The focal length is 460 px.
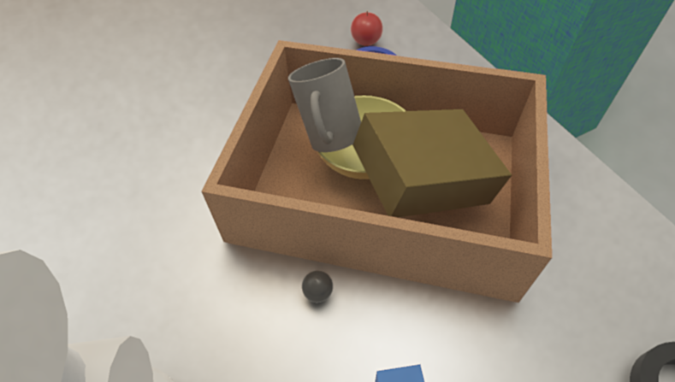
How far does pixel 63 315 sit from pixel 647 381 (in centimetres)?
56.8

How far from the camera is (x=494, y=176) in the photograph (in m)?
0.57

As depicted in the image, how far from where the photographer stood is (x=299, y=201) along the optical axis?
538mm

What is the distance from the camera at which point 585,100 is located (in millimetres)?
1779

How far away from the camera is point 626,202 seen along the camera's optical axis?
2.201ft

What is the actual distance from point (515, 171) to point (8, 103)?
868 mm

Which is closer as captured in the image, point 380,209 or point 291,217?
point 291,217

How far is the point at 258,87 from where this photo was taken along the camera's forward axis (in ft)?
2.15

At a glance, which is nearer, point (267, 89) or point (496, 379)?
point (496, 379)

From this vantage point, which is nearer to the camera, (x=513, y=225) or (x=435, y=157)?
(x=435, y=157)

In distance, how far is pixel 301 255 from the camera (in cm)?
62.3

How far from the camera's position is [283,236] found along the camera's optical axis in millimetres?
590

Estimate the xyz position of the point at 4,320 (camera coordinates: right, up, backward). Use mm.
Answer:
(-178, -69, -248)

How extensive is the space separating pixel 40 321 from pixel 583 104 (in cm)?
194.5

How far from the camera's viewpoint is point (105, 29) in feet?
3.12

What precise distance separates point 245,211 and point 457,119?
1.016 ft

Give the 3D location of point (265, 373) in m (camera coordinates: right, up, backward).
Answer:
(-0.084, -0.214, -0.540)
